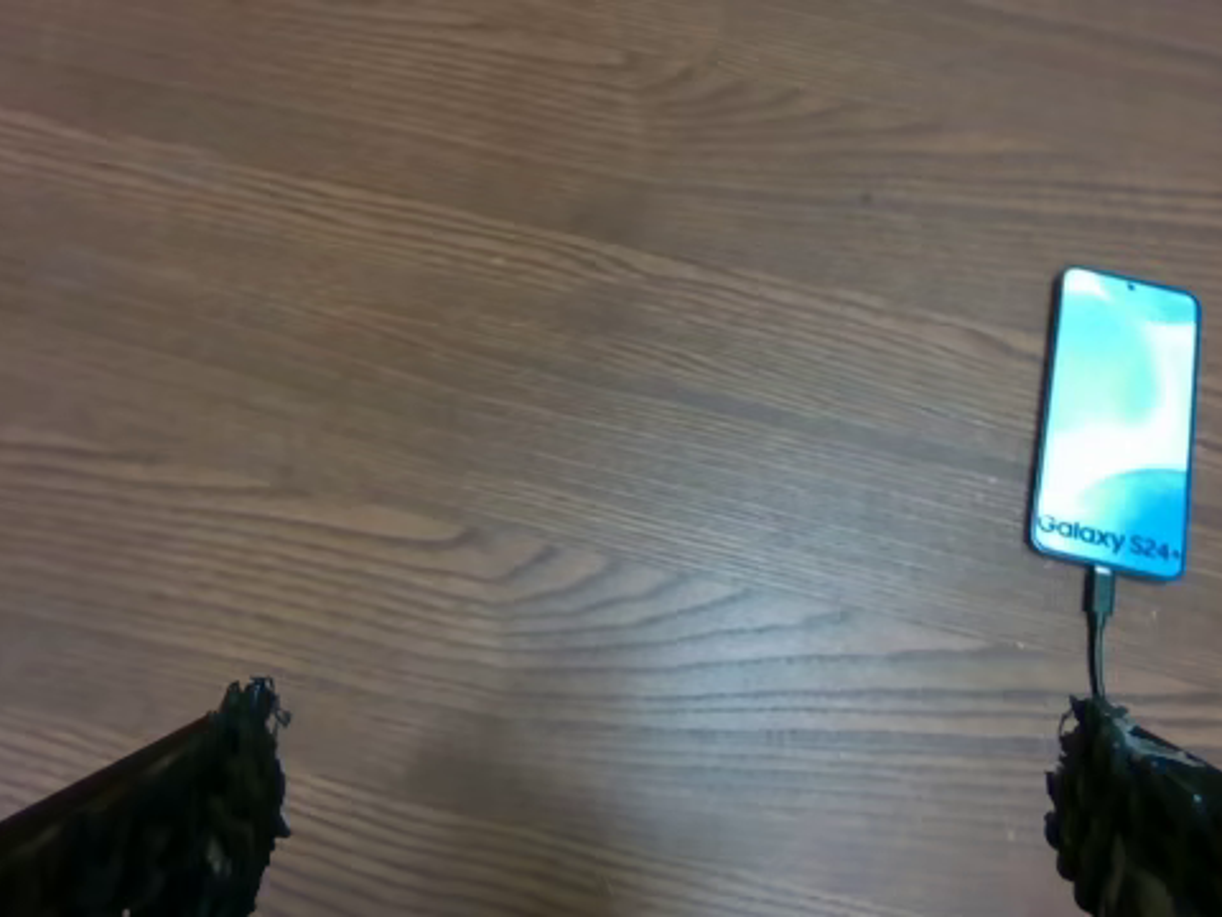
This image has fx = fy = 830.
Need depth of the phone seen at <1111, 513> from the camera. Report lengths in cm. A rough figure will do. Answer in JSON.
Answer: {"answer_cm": 40}
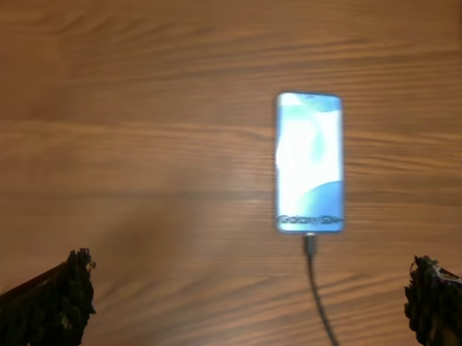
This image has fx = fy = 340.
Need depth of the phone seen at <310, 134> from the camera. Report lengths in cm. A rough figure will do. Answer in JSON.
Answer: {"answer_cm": 38}
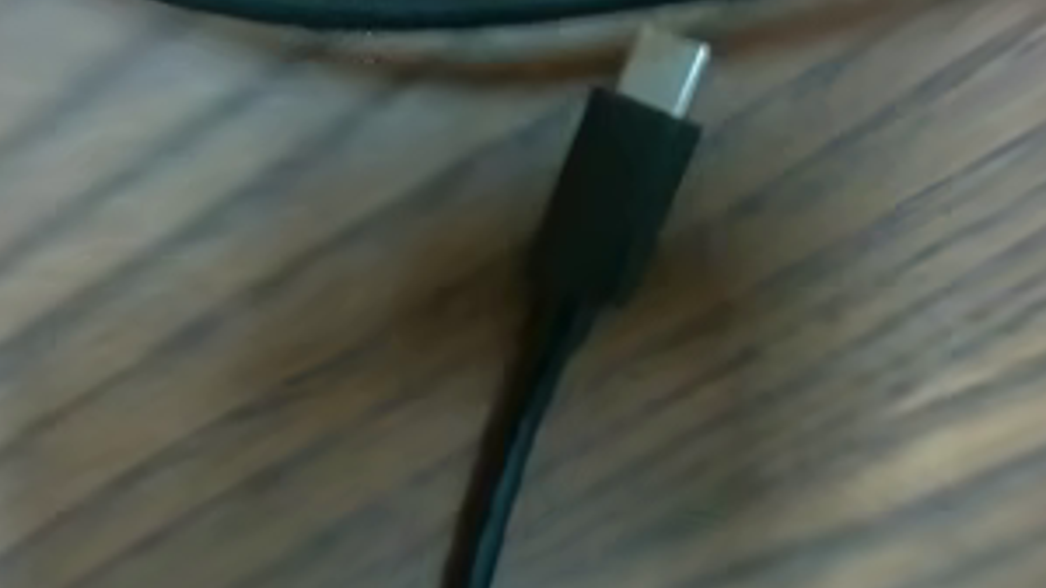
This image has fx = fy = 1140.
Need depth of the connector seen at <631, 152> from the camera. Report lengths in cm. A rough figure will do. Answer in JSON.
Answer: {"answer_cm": 12}
